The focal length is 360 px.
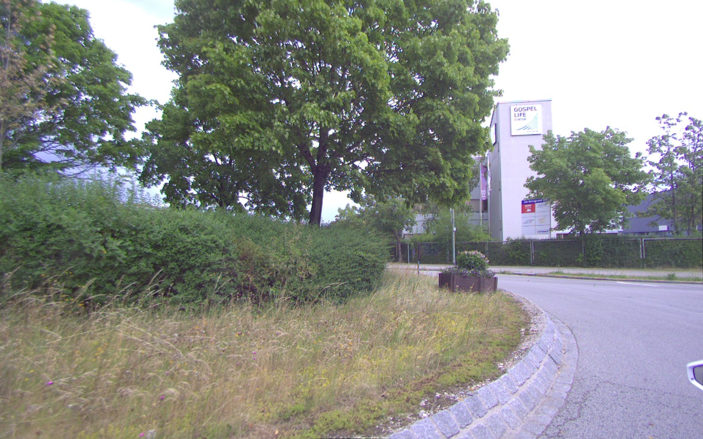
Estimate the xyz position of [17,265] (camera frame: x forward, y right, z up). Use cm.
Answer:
(432, -404, -49)

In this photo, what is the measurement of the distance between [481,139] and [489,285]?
3.39 m

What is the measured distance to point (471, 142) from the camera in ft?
28.4

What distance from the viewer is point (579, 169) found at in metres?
21.2

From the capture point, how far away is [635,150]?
23888 mm

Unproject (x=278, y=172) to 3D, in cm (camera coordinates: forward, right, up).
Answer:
(1393, -292, 184)

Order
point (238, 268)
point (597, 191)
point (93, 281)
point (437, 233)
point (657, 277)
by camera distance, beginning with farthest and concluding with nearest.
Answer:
1. point (437, 233)
2. point (597, 191)
3. point (657, 277)
4. point (238, 268)
5. point (93, 281)

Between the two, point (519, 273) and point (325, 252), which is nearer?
point (325, 252)

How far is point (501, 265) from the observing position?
22012 mm

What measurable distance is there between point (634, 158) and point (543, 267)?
1000 cm

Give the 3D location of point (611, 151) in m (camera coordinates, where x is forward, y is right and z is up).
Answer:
(22.63, 16.17, 4.25)

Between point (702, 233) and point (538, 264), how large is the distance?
30.4 ft

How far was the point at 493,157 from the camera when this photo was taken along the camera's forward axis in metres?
43.4

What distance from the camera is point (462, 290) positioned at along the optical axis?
8.26 m

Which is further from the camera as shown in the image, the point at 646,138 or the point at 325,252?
the point at 646,138

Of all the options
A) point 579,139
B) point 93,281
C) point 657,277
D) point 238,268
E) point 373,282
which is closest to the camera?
point 93,281

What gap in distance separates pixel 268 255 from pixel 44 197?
289 cm

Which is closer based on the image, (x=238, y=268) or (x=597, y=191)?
(x=238, y=268)

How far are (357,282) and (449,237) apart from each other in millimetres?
21811

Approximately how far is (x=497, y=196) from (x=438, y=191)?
36.6 metres

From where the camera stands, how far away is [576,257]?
900 inches

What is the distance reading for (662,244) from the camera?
21.4 metres

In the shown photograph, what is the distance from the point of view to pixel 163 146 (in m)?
12.5
